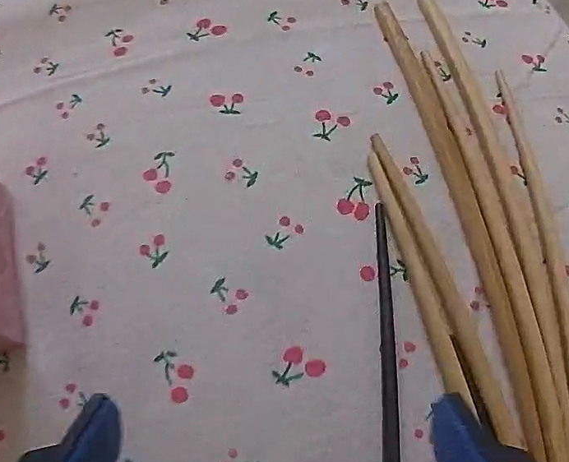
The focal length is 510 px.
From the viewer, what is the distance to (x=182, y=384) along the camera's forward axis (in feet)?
0.533

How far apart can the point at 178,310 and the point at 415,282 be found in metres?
0.084

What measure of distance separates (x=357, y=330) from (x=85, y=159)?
0.127 m

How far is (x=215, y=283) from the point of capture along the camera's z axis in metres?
0.176

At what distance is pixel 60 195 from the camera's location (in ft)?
0.623

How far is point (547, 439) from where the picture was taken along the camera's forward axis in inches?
6.00

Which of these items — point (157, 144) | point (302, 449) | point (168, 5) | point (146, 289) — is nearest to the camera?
point (302, 449)

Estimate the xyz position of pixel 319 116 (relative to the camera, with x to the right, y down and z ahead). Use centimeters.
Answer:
(1.4, -4.7, 20.4)

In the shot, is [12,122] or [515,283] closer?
[515,283]

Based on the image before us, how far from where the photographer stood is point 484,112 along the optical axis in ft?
0.668

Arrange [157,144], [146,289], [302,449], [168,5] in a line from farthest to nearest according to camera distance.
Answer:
[168,5], [157,144], [146,289], [302,449]

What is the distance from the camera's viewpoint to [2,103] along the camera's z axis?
20.7 centimetres

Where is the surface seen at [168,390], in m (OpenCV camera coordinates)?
(-0.039, 0.053, 0.161)

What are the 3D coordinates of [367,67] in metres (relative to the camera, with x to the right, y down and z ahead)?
(0.037, -0.072, 0.214)

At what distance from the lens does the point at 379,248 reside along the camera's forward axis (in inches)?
7.10

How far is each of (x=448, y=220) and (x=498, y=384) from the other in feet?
0.210

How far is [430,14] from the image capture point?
0.224 m

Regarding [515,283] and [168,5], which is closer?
[515,283]

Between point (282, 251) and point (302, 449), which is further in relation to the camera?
point (282, 251)

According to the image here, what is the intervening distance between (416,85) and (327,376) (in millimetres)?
127

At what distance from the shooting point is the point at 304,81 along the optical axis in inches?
8.29

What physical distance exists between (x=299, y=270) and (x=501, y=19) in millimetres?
175

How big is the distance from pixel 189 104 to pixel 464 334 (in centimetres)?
14.0
